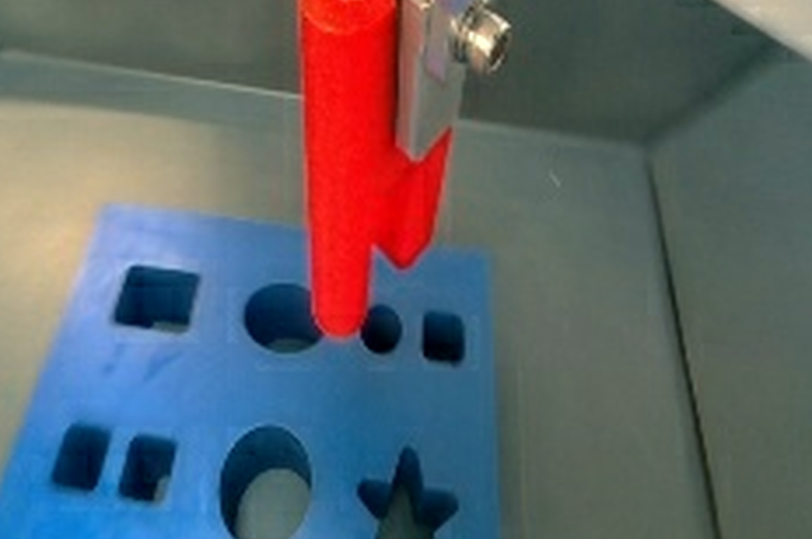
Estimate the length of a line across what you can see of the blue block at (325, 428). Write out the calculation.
Real size ~ 22.8 cm
Edge pixels: (22, 428), (495, 428)
Size in pixels = 495 - 22 = 473 px
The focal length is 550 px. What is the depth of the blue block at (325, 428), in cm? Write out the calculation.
Depth = focal length * real size / size in pixels = 550 * 22.8 / 473 = 26.5 cm
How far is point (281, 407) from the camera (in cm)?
26.9
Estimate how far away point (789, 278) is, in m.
0.301
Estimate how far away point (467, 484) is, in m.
0.254
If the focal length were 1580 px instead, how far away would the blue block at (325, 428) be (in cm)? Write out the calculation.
Depth = focal length * real size / size in pixels = 1580 * 22.8 / 473 = 76.2 cm
